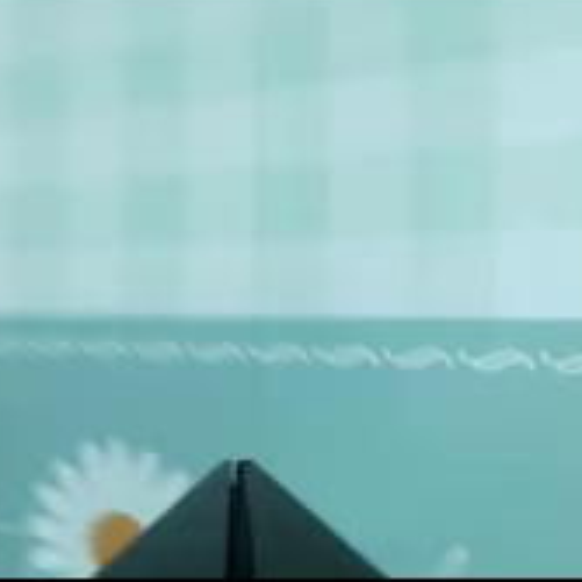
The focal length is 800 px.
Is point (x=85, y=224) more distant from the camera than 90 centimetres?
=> no
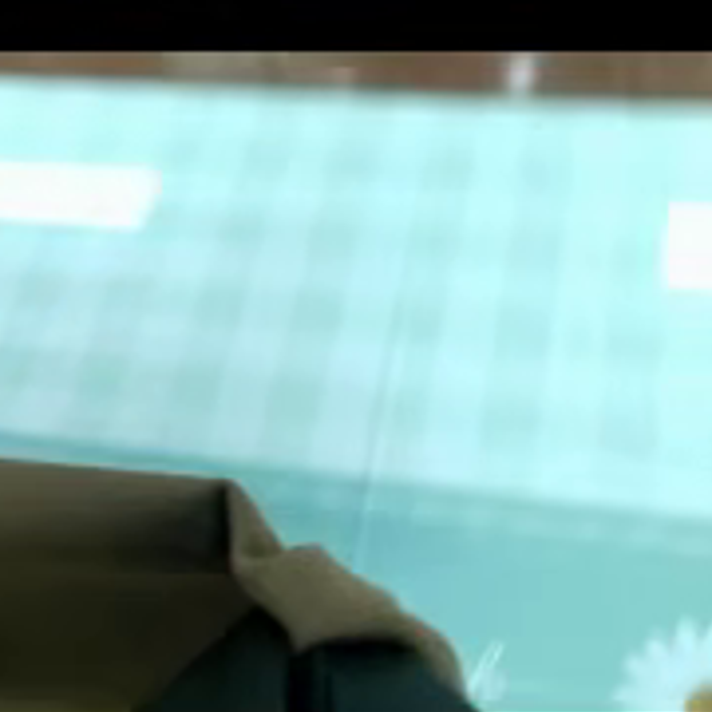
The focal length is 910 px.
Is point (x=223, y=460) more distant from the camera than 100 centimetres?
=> no
